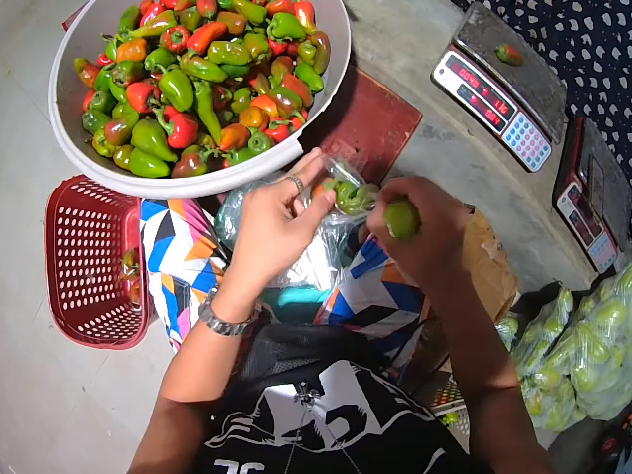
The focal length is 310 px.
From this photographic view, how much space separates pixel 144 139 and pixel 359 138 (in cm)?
40.6

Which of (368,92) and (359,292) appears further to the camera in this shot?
(368,92)

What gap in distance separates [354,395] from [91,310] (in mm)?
780

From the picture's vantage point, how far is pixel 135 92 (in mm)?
359

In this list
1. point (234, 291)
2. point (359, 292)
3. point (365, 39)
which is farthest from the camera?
point (365, 39)

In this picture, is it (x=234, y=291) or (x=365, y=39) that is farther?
(x=365, y=39)

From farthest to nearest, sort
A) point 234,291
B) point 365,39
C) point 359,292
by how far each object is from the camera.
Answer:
point 365,39 → point 359,292 → point 234,291

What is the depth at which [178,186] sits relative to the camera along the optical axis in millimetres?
383

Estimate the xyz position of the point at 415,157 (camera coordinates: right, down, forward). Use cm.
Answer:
(29.6, -22.3, 83.3)

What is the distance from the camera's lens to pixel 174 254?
41.6 cm

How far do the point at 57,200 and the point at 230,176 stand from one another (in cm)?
56.2

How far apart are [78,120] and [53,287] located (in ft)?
1.474

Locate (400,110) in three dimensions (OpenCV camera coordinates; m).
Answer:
(0.190, -0.267, 0.597)

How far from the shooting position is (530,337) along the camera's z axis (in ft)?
2.329

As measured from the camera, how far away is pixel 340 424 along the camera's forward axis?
0.900 ft

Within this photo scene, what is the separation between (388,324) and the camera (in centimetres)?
47.2

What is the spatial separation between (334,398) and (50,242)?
2.450 ft

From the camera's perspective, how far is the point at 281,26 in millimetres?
437

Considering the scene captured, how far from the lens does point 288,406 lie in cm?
31.4

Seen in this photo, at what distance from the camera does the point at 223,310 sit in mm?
310

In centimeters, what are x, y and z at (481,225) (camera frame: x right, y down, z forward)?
(49.9, -2.7, 81.2)

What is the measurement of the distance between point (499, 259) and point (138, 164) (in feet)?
3.207
